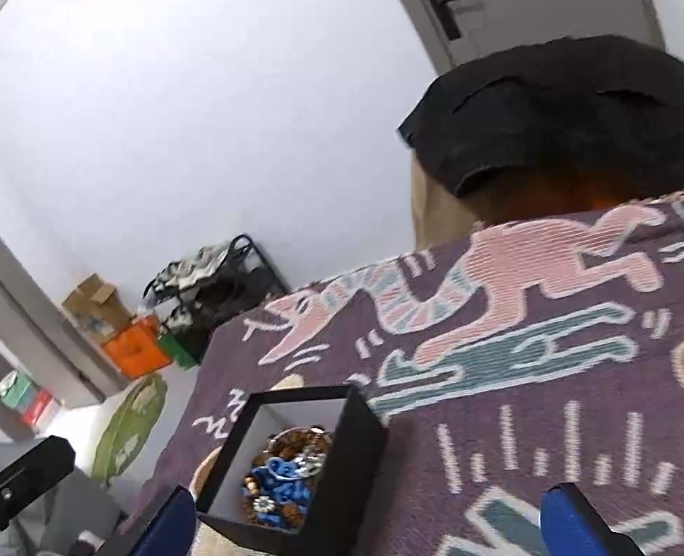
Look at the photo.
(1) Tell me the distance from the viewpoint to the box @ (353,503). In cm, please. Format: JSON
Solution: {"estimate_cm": 26.2}
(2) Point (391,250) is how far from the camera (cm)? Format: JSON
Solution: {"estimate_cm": 194.4}
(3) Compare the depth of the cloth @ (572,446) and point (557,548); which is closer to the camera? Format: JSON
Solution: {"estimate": "point (557,548)"}
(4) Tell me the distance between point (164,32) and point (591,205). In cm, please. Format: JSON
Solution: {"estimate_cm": 170.4}
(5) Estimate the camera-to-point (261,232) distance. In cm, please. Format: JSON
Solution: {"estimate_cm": 199.5}
